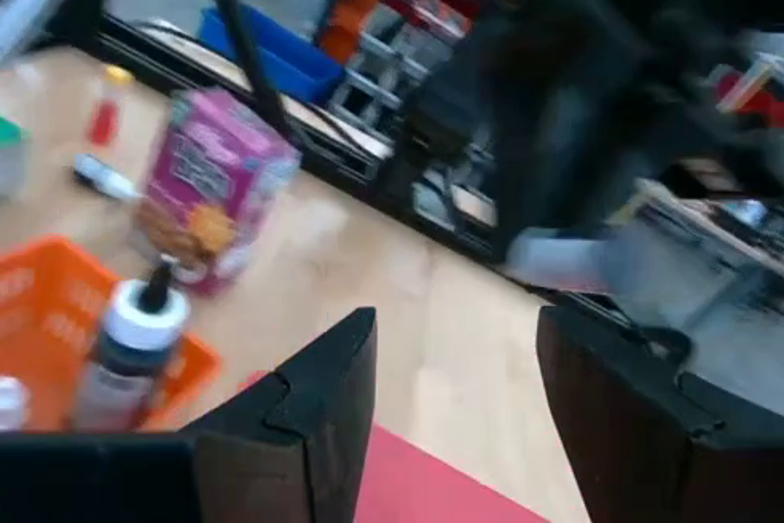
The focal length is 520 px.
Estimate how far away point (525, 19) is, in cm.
15.9
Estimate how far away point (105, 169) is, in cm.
37.8
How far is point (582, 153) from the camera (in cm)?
17.0
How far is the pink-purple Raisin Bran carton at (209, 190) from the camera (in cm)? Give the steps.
True size ≈ 7.6 cm
Edges: (154, 162), (263, 219)
Size in the image = √((263 − 154)² + (219 − 162)²) = 123 px
Distance from the camera = focal length × true size ÷ size in the image = 520 × 7.6 ÷ 123 = 32.1 cm
